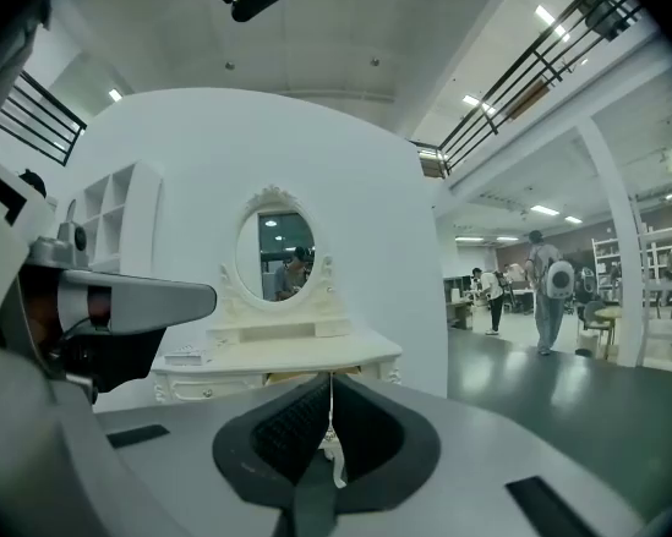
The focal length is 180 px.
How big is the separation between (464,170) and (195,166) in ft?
11.743

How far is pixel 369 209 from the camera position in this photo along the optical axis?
1126 mm

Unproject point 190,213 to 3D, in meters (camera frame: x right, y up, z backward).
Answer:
(-0.918, 0.366, -0.973)

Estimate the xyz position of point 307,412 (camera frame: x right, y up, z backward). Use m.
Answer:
(-0.014, -0.072, -0.076)

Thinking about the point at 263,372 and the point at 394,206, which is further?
the point at 394,206

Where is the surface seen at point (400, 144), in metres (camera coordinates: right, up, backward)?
(0.499, 0.960, -1.258)

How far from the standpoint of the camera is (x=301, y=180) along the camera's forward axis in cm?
108.7

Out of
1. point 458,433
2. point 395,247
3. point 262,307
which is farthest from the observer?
point 395,247

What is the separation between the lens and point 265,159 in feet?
3.518

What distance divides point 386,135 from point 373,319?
136.0 centimetres

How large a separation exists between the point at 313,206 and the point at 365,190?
35.0 centimetres

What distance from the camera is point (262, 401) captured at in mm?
68

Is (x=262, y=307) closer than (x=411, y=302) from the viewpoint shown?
Yes

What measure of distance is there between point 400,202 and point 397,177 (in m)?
0.192

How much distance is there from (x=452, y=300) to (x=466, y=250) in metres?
1.577

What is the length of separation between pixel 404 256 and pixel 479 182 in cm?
262.5

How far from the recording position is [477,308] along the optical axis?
3986mm

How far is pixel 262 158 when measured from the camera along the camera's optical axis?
42.17 inches

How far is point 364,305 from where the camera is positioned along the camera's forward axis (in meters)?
1.033

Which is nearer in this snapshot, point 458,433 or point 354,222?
point 458,433

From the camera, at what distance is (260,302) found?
3.075 feet

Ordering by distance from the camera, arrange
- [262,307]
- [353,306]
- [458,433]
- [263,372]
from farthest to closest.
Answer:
[353,306] → [262,307] → [263,372] → [458,433]

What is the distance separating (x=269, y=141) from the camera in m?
1.094
